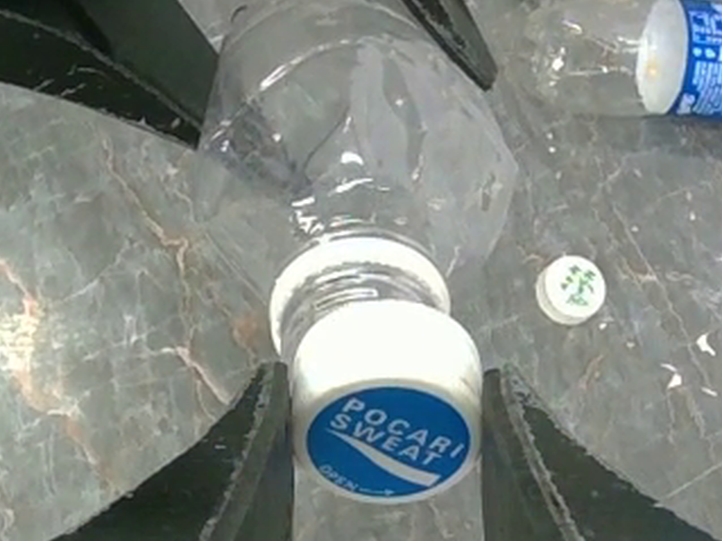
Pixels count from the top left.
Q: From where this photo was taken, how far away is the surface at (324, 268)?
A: about 15.9 cm
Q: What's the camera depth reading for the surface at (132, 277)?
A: about 41.9 cm
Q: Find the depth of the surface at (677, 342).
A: about 45.4 cm
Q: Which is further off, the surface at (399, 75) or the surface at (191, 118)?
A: the surface at (191, 118)
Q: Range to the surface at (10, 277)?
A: about 40.9 cm
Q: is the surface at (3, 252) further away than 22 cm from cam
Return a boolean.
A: true
